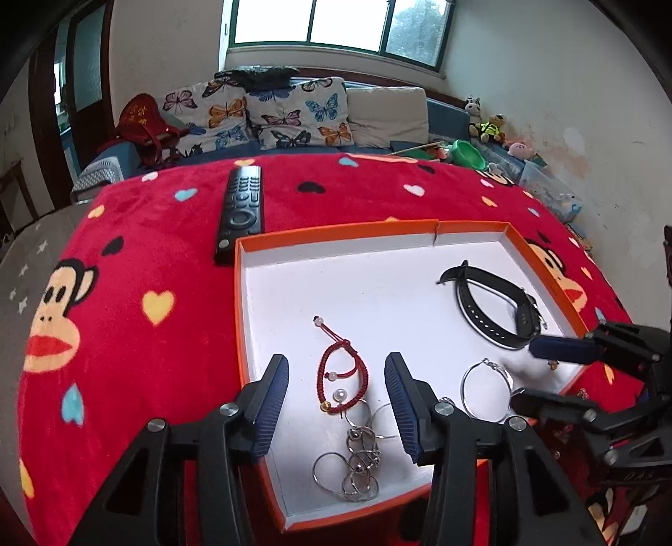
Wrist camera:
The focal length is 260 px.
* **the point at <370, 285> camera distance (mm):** 203
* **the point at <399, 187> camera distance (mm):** 326
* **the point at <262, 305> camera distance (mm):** 181
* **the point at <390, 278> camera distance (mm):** 212
